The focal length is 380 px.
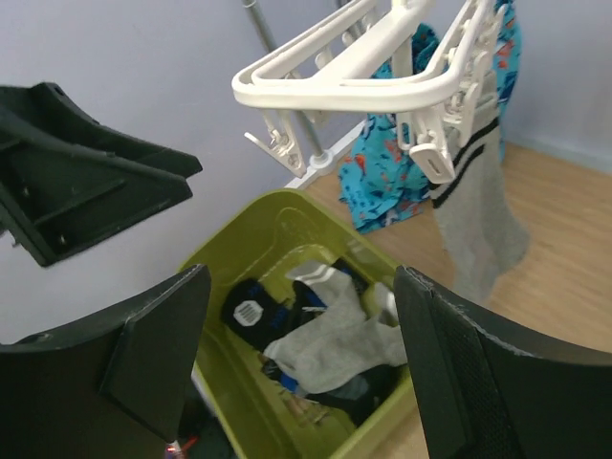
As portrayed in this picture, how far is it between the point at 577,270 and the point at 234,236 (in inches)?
20.37

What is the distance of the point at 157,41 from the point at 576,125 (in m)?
0.703

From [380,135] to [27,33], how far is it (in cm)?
52.0

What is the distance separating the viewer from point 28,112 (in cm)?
23.6

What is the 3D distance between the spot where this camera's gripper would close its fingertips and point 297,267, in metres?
0.525

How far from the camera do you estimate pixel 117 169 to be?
0.201 meters

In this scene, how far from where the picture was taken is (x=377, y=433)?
0.388 meters

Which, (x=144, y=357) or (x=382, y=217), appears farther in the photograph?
(x=382, y=217)

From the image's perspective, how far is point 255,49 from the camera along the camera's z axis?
2.353 feet

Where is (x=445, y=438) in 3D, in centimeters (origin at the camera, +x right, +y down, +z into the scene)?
(3.5, 5.4, 9.5)

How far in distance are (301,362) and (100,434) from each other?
459mm

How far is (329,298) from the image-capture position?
587 mm

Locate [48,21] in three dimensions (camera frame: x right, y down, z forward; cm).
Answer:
(-36.2, -29.0, 51.8)

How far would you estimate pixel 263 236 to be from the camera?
668 millimetres

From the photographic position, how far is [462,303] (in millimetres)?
102

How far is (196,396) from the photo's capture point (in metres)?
0.613

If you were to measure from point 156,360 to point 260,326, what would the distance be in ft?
1.800

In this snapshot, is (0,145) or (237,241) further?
(237,241)

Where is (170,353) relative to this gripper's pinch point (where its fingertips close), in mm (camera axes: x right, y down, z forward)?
(-37, 18, -42)

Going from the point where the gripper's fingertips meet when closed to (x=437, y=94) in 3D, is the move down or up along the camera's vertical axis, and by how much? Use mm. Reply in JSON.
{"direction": "up", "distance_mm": 82}

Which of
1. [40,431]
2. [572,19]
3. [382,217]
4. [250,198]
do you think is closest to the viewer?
[40,431]

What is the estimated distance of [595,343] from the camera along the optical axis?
1.539ft

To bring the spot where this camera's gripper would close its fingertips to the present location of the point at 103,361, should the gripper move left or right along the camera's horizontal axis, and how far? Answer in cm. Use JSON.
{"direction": "left", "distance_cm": 3.7}

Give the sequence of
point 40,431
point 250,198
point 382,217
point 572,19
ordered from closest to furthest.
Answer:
1. point 40,431
2. point 572,19
3. point 382,217
4. point 250,198

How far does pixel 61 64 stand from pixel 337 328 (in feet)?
1.847

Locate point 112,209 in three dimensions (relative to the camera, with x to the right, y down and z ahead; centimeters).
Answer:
(-10.8, -1.1, 20.7)

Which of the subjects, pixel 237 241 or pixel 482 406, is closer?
pixel 482 406
